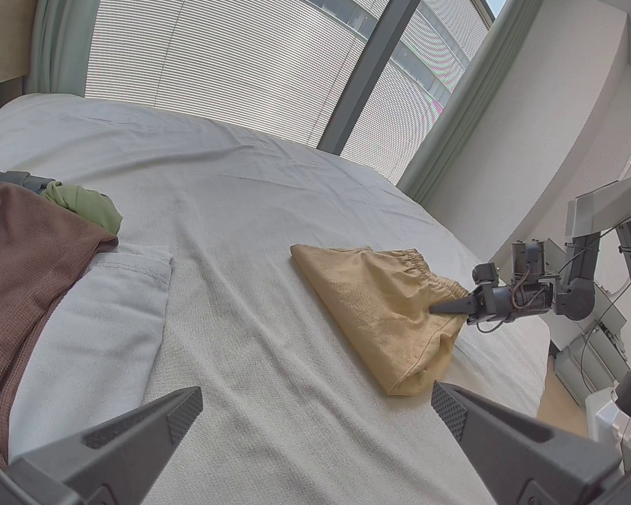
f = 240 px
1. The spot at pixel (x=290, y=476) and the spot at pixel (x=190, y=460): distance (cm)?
They're about 8.2 cm apart.
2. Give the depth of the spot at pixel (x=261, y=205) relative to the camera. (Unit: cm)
It's roughly 49.2 cm from the lens.
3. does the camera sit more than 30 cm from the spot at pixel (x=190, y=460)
no
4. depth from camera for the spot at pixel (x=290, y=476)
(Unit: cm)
15.4 cm or so.
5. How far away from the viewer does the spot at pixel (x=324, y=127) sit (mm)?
It's roughly 1449 mm from the lens.
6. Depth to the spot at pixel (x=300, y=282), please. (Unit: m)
Close to 0.362 m.
